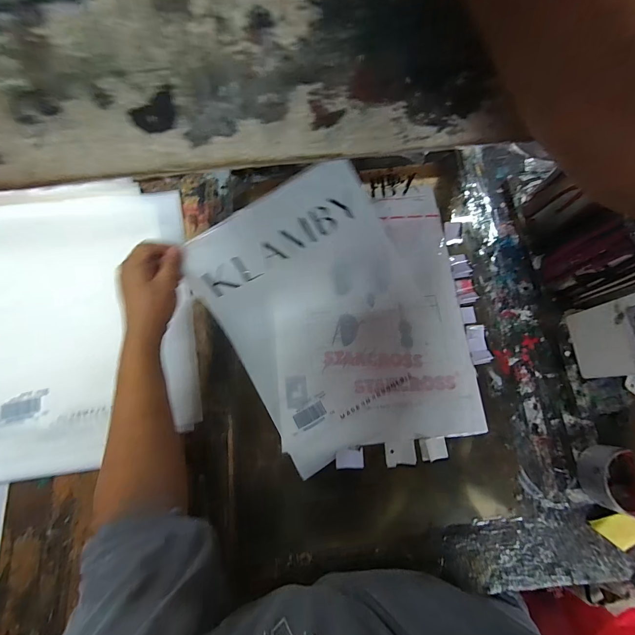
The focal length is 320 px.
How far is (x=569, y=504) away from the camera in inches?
17.16

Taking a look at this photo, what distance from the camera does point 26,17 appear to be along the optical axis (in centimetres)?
6.5

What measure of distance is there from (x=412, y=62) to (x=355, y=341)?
0.432 meters

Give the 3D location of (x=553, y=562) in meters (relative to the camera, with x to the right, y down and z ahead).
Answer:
(0.314, 0.326, 0.422)

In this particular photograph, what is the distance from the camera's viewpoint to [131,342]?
37.5cm

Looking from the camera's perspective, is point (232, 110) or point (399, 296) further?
point (399, 296)

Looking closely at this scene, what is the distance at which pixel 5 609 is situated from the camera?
41.6 centimetres

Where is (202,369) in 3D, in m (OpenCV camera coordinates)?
(-0.176, 0.080, 0.485)

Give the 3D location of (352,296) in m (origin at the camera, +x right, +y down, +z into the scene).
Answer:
(0.055, -0.033, 0.505)

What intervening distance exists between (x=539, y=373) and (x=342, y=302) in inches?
12.48

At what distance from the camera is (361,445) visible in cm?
45.4

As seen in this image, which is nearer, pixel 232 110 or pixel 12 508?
pixel 232 110

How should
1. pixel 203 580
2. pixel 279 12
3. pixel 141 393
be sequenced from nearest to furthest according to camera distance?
pixel 279 12 → pixel 203 580 → pixel 141 393

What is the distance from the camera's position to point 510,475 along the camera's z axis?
1.467 ft

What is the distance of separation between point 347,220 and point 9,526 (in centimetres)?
63.9

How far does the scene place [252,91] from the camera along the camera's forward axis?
0.073 m

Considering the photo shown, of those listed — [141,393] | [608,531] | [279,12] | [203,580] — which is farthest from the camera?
[608,531]

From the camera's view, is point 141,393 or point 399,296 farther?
point 399,296

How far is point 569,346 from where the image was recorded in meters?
0.469

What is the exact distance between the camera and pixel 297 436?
45.9 centimetres

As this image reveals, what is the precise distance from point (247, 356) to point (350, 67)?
1.469 ft

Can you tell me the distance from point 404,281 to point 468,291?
0.104 m
